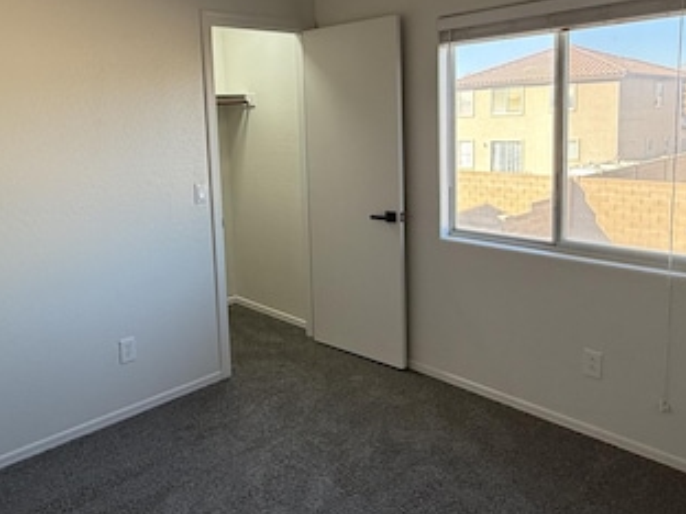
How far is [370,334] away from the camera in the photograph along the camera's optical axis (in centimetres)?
369

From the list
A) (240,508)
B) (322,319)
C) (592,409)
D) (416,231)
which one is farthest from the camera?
(322,319)

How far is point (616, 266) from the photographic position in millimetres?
2638

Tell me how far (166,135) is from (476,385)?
212 centimetres

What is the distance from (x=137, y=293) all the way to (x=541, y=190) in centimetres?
209

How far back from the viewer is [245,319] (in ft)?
14.7

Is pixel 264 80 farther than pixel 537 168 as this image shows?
Yes

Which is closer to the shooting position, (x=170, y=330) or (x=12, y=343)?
(x=12, y=343)

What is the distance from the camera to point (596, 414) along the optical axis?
2848mm

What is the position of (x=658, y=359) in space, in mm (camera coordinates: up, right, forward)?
(-402, 1305, 2603)

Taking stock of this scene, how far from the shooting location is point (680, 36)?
228 centimetres

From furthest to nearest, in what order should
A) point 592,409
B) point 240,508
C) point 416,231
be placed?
point 416,231 > point 592,409 > point 240,508

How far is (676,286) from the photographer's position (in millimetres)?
2491

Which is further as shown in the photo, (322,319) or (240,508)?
(322,319)

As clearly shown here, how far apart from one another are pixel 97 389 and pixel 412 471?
1.55 metres

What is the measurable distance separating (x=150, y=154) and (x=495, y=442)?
216 cm

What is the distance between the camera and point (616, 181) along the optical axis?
8.57ft

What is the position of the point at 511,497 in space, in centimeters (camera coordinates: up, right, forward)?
(-91, 64, 247)

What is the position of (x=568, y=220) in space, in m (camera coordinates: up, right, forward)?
(0.19, 1.05, 2.82)

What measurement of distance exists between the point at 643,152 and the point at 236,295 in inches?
129

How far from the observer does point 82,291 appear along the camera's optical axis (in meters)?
2.81

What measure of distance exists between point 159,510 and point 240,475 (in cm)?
36

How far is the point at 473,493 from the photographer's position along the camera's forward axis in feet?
8.18
